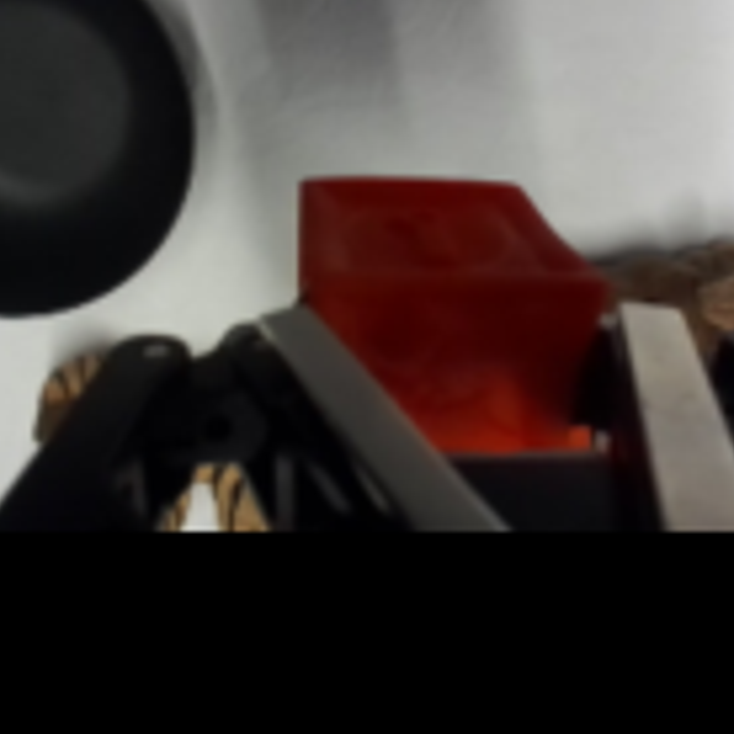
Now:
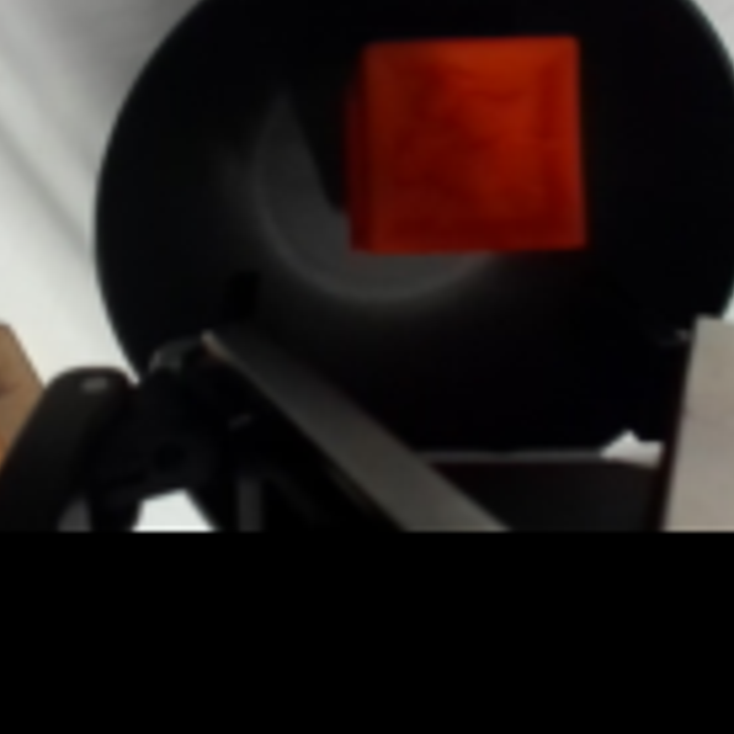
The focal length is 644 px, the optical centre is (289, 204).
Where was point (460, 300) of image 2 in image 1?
[79, 201]
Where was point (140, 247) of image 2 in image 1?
out of view
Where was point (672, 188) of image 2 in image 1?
[178, 139]
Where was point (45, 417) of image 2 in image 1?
on the gripper
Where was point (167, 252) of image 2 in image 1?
out of view
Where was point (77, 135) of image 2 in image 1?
out of view
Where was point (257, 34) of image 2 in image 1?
out of view
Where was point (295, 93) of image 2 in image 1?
out of view
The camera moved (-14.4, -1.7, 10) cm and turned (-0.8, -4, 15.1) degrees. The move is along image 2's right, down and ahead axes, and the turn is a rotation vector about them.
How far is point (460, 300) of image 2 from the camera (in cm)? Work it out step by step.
Same point in image 1: (79, 201)
Lens distortion: small
With the camera's turn undone = (79, 201) rotated by (0.8, 4, -15.1) degrees = (132, 240)
Shift in x = 132 - 460 = -328 px
Pixels from centre = 132 - 289 = -157 px
Depth = (focal length * move right - pixels from centre * move ahead) / shift = (644 * (-14.4) - (-157) * 10) / (-328) = (-9273.6 - (-1570)) / (-328) = -7703.6 / (-328) = 23.5 cm
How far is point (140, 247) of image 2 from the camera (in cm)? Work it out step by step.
Same point in image 1: out of view, so can't triangulate
Depth by eye ~ 18.2 cm
